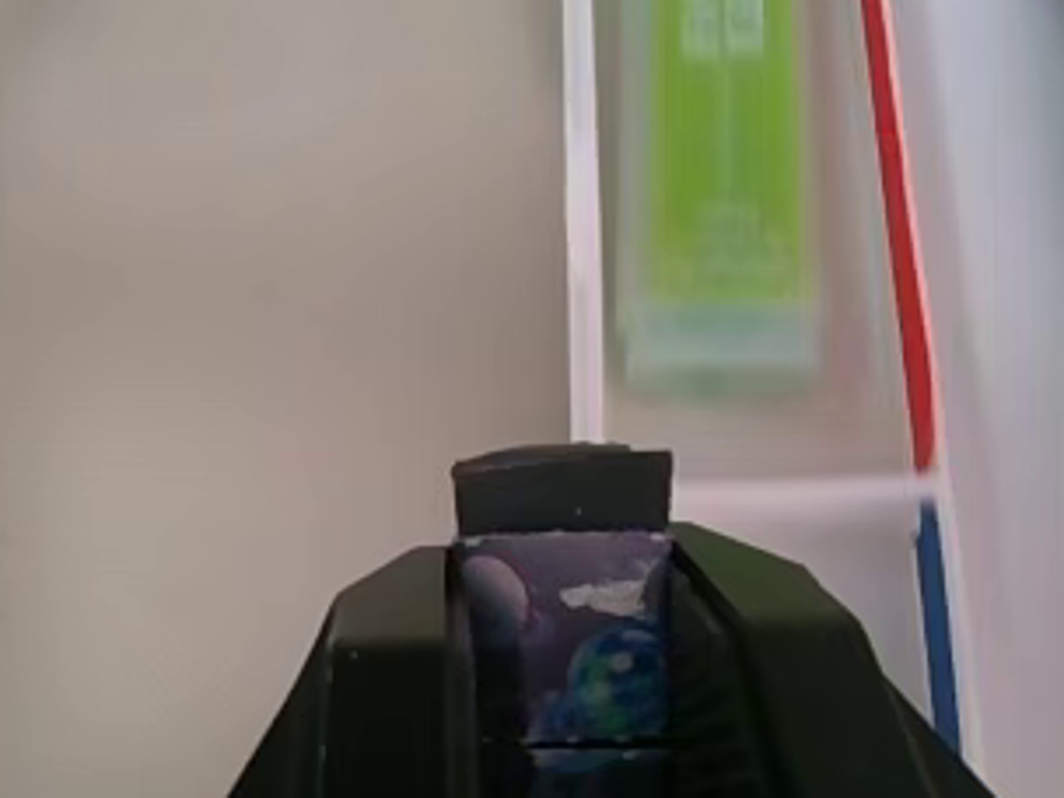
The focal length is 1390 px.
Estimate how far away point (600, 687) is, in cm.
8.8
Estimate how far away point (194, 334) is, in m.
0.184
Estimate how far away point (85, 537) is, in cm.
17.7
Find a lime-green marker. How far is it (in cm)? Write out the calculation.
Position in the image: (715, 166)
Endpoints: (622, 14), (804, 10)
Size in pixels = √((804 − 622)² + (14 − 10)²) = 182 px
Actual size ≈ 2.3 cm
Depth = focal length × actual size / size in pixels = 1390 × 2.3 / 182 = 17.6 cm
